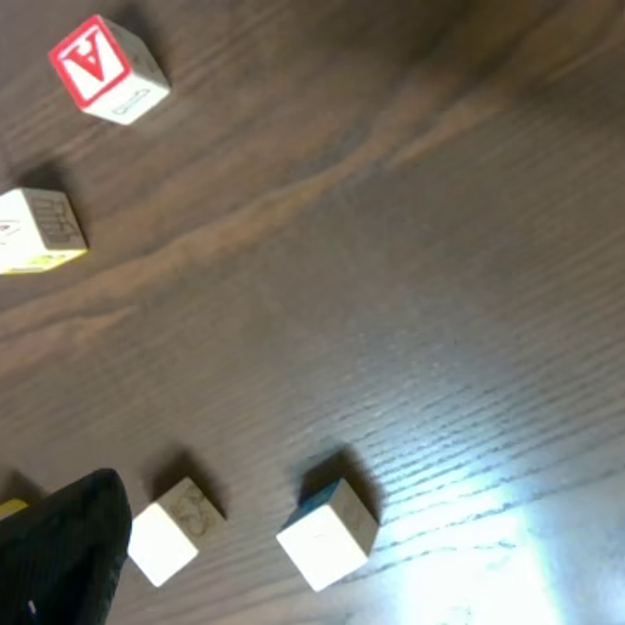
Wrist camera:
[INFO] forward end effector travel left to the block located at (x=325, y=537): 0.106m
[INFO] lateral correction for the block located at (x=325, y=537): left
[INFO] Gripper-view vertical move to the block located at (x=325, y=537): down
